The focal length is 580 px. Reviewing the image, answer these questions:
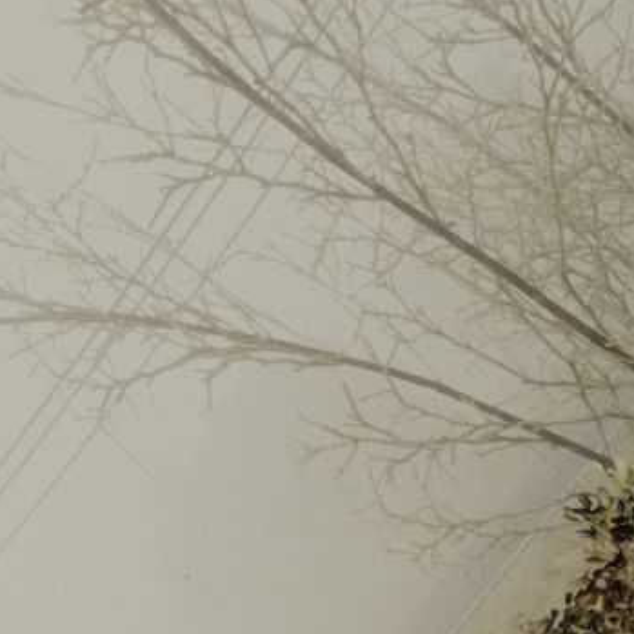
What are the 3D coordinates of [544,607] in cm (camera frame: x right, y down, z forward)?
(509, 651, 1168)

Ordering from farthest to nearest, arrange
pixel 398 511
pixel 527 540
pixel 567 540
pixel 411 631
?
pixel 398 511
pixel 411 631
pixel 527 540
pixel 567 540

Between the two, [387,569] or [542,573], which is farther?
[387,569]

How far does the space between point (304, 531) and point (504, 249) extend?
2328 centimetres

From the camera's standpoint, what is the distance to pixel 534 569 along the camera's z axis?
14.2 metres

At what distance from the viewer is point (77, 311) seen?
23.8 ft

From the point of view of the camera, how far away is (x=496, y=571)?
16478 mm

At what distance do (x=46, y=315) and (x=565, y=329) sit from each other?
5803 mm

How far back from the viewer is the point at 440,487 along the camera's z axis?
3295 cm

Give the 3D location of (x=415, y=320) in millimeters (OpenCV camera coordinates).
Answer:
(1092, 82, 6386)

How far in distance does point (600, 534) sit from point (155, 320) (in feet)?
18.1

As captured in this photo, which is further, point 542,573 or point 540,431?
point 542,573

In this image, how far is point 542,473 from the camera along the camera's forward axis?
19.3 meters

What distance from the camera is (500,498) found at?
942 inches

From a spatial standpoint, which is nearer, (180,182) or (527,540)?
(180,182)

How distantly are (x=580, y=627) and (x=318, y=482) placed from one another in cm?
3291

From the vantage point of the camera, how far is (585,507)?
339 centimetres

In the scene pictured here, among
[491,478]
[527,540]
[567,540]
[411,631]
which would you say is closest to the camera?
[567,540]

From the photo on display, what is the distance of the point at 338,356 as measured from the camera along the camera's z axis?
6.72 meters
